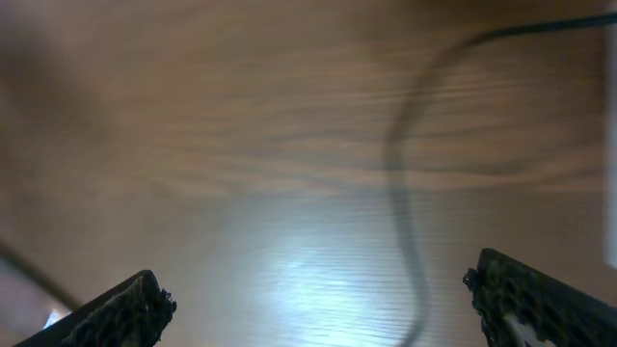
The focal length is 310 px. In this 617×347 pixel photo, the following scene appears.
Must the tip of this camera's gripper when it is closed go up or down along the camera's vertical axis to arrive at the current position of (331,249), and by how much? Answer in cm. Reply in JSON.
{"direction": "down", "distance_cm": 3.7}

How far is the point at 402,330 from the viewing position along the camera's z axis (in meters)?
0.288

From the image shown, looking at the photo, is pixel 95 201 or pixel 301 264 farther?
pixel 95 201

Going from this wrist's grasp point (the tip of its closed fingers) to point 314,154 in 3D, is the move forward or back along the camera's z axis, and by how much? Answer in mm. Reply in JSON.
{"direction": "forward", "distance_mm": 190}

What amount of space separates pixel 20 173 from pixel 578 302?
47.7 cm

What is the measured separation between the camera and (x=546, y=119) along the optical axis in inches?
9.67

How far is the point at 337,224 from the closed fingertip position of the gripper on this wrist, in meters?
0.196

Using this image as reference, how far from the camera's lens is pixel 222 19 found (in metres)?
0.286

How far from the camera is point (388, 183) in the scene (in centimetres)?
27.5

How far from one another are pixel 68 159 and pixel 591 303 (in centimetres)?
42.0

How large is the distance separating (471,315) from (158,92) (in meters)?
0.316

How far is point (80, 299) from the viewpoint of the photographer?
1.174 ft

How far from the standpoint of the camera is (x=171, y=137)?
0.310m

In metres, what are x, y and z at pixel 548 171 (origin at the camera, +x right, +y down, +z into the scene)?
(0.196, -0.001, 0.250)

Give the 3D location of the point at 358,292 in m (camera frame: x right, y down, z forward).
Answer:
(0.049, 0.113, 0.292)

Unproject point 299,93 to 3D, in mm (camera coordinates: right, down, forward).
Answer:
(-6, -71, 280)

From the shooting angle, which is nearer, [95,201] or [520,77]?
[520,77]

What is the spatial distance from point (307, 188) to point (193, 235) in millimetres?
129

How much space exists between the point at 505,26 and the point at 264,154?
0.224 metres

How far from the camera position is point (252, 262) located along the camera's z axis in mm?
309

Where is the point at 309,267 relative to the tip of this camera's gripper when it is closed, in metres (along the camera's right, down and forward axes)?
(0.004, 0.056, 0.204)

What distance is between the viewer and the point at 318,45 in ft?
0.893

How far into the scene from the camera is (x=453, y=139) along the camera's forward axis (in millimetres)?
260

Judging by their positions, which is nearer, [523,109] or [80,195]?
[523,109]

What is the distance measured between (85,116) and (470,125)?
376mm
